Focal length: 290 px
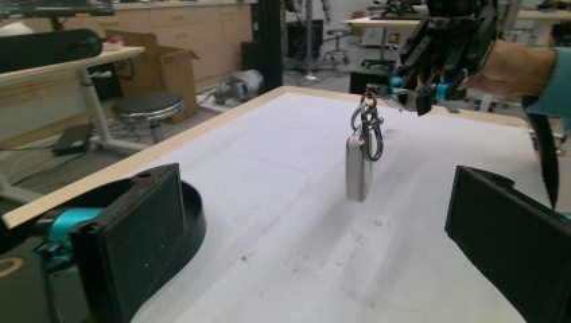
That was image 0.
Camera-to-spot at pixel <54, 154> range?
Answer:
6.1 feet
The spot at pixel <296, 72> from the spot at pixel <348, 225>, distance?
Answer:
11.7 feet
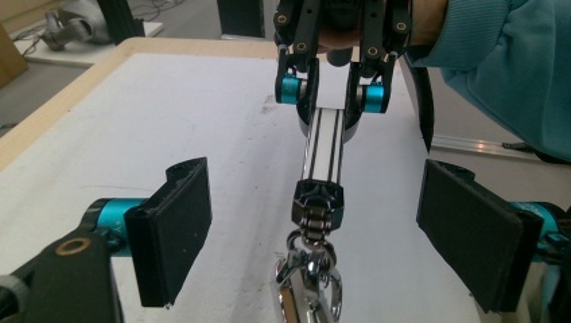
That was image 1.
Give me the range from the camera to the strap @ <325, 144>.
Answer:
0.5 feet
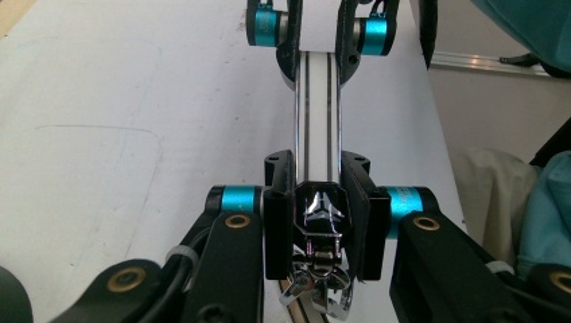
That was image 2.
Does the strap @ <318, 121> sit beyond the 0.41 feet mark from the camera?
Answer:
no
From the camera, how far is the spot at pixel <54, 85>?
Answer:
1.0 feet
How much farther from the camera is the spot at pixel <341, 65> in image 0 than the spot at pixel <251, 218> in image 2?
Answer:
12.9 feet
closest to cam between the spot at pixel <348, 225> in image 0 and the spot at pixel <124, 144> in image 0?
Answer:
the spot at pixel <348, 225> in image 0
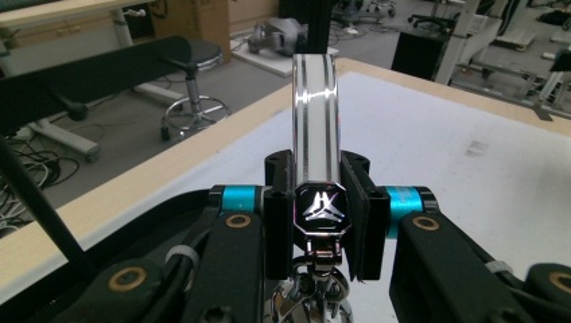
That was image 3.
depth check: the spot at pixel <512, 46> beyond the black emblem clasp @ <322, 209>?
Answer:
yes
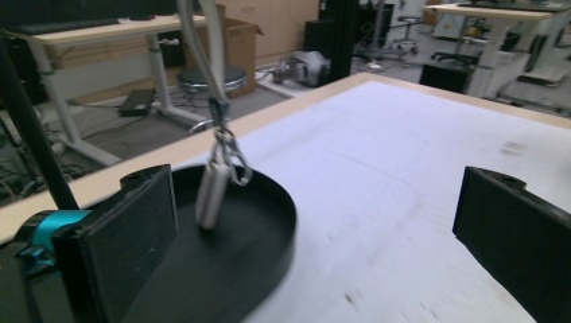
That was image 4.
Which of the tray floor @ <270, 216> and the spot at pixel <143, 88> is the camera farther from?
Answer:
the spot at pixel <143, 88>
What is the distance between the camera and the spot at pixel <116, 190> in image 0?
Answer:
1.1 feet
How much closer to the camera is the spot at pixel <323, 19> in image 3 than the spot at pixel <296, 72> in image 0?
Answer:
7.6 feet
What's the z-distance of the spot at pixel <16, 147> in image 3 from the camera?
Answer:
4.7 feet
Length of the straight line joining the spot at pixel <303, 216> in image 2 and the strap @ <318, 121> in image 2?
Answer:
0.1 feet
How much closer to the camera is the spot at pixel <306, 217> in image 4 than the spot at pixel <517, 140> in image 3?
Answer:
0.6 feet
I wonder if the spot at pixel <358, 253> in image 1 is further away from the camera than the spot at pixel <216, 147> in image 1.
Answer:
no
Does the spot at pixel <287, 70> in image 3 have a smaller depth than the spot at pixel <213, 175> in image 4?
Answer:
no
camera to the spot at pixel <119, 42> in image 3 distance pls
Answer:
5.4 feet
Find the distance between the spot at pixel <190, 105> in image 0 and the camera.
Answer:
7.7 feet
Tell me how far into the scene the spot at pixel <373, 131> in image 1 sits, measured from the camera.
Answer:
1.3 feet
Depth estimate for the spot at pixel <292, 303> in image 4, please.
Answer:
0.7 feet
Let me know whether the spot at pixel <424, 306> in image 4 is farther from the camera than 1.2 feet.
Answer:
no
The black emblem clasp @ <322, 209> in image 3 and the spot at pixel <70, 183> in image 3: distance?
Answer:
5.0 feet
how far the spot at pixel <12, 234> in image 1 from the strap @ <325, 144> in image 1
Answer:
1.1 feet
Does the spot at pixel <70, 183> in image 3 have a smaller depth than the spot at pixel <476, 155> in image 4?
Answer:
no
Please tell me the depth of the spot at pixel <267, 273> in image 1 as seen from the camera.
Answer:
0.8 feet
